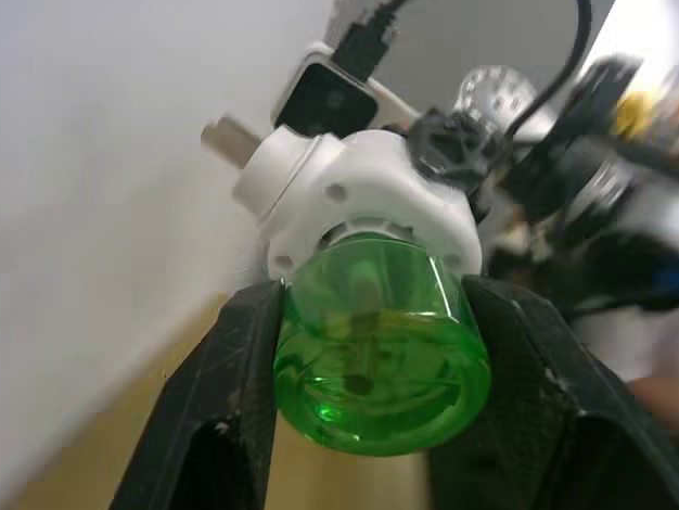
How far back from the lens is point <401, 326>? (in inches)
2.9 inches
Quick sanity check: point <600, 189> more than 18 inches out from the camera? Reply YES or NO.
NO
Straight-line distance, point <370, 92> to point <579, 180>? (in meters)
0.138 meters
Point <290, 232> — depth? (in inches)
4.8 inches
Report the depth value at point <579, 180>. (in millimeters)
248 millimeters
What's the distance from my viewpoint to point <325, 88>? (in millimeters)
197 millimeters
